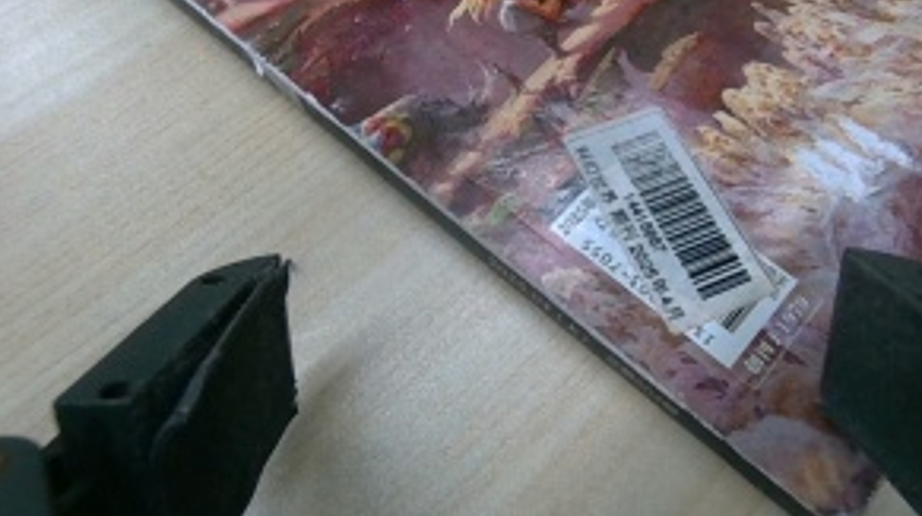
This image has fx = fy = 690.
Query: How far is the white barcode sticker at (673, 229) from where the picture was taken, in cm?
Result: The camera is 11.4 cm from the white barcode sticker at (673, 229).
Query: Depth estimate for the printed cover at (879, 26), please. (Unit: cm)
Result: Its depth is about 13.5 cm.
